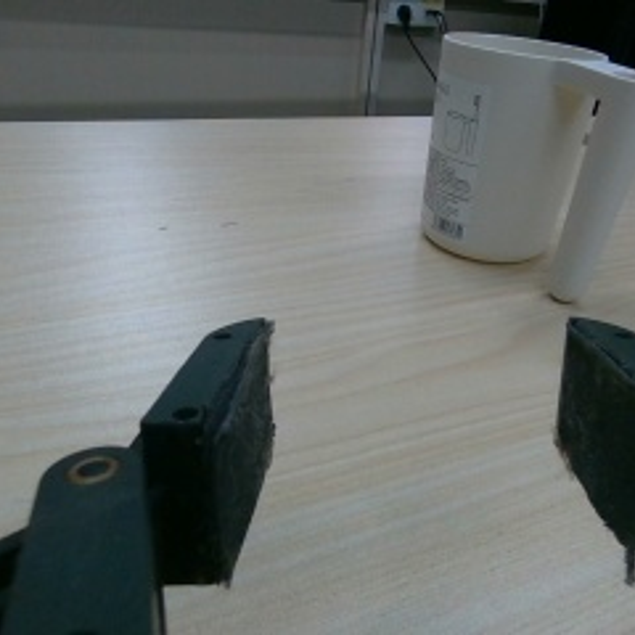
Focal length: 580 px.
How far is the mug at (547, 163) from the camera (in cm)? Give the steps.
Physical size ≈ 8.9 cm
Edge pixels: (433, 118), (625, 195)
Size in the image = √((625 − 433)² + (195 − 118)²) = 207 px
Distance = focal length × physical size / size in the image = 580 × 8.9 / 207 = 24.9 cm
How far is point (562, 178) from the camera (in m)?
0.262
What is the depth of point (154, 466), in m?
0.069
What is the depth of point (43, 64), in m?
1.241
